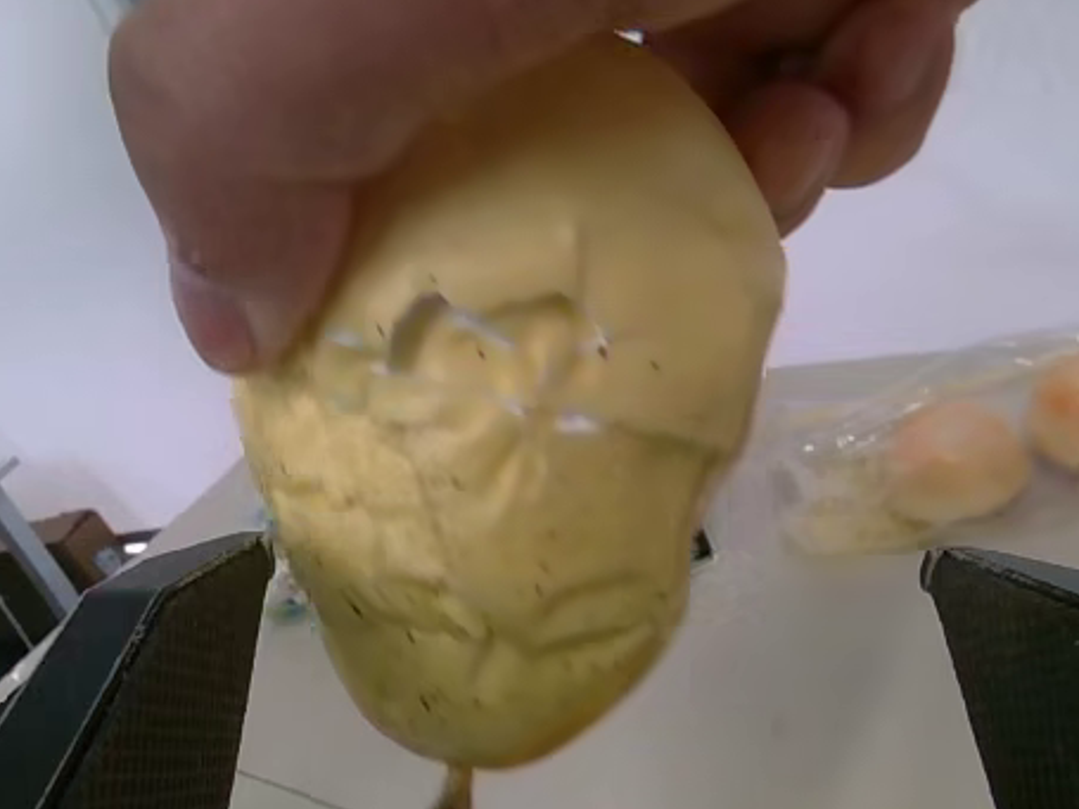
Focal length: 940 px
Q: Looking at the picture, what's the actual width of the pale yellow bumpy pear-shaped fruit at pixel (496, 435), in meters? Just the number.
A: 0.060
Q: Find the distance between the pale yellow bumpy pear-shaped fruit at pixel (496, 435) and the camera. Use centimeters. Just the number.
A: 8.3
